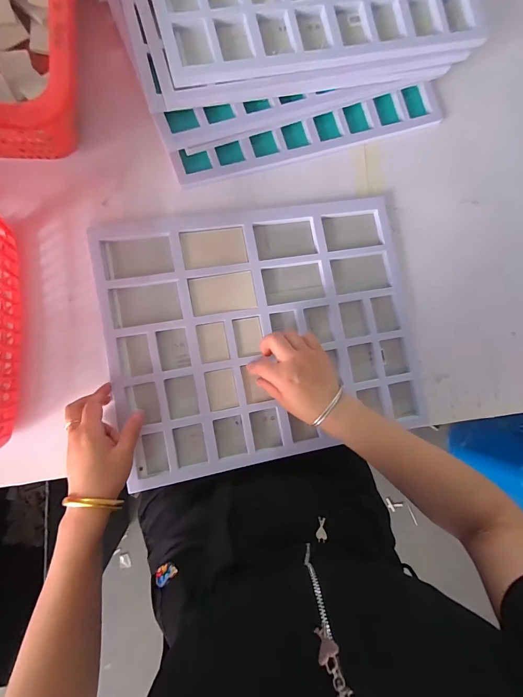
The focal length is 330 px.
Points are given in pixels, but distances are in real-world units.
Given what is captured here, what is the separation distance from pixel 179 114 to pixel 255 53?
118mm

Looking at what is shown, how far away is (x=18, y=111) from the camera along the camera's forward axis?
31.8 centimetres

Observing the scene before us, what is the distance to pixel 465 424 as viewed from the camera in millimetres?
1200

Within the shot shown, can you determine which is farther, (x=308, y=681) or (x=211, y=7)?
(x=211, y=7)

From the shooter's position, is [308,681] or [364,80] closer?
[308,681]

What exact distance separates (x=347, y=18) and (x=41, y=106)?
15.77 inches

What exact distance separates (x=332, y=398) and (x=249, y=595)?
0.237m

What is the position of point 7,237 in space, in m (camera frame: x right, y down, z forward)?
(-0.309, -0.135, 0.405)

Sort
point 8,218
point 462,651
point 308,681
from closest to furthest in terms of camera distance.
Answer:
point 308,681 → point 462,651 → point 8,218

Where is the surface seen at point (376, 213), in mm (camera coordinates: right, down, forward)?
(175, -205, 504)

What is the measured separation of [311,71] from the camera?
42.8 cm

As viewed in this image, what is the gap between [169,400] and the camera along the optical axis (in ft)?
1.470

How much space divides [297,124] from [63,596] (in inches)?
25.59

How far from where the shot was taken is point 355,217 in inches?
20.06

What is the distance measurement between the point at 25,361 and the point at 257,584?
15.46 inches

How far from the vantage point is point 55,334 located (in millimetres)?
439

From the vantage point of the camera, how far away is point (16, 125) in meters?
0.324

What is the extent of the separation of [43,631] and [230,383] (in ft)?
0.996

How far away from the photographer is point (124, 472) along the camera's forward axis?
377 mm

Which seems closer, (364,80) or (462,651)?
(462,651)

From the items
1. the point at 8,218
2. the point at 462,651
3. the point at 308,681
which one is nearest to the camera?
the point at 308,681

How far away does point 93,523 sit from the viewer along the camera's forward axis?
34.7 cm

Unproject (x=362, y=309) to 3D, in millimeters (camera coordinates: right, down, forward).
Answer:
(149, -58, 491)
